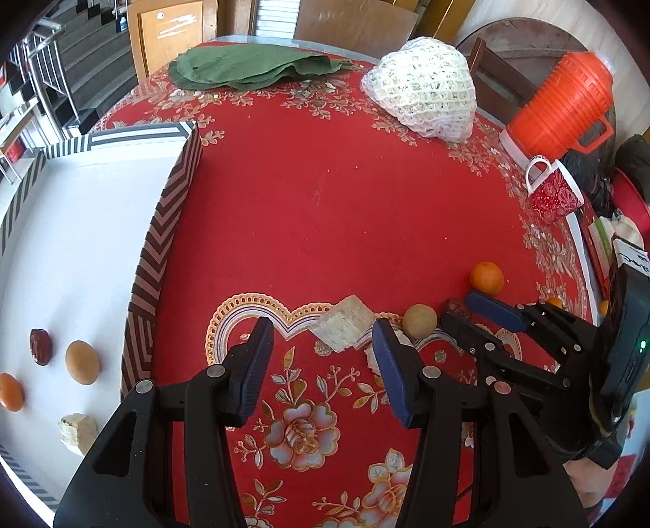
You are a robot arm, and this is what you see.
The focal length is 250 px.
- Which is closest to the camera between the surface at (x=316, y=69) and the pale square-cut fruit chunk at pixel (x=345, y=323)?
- the pale square-cut fruit chunk at pixel (x=345, y=323)
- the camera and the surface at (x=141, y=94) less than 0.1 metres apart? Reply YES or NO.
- NO
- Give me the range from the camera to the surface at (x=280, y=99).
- approx. 0.243 metres
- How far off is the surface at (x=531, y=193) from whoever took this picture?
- approx. 0.288 metres
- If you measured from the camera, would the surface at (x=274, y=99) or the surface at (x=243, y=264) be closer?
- the surface at (x=243, y=264)
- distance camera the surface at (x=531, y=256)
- approx. 0.242 metres
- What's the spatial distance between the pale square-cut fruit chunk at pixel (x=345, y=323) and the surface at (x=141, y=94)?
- approx. 0.384 metres
